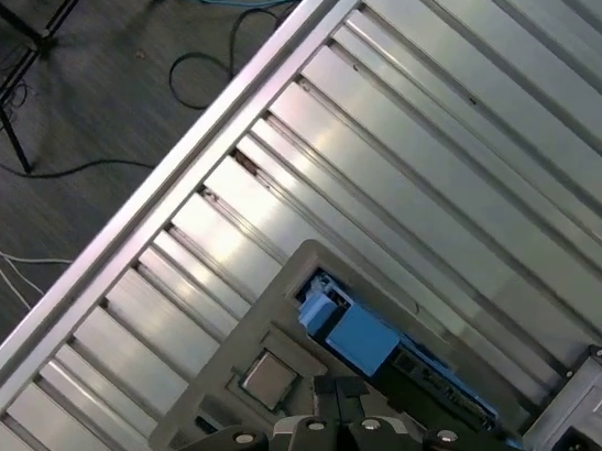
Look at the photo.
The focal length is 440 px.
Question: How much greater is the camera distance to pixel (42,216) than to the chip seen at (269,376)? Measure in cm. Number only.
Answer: 86.4

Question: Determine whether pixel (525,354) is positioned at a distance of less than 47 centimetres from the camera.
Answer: Yes

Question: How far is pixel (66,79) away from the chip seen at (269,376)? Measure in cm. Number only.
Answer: 118.8

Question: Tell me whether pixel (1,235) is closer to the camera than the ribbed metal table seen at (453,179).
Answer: No

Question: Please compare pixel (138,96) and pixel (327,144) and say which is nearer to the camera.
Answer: pixel (327,144)

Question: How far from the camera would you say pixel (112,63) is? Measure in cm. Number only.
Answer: 120.5

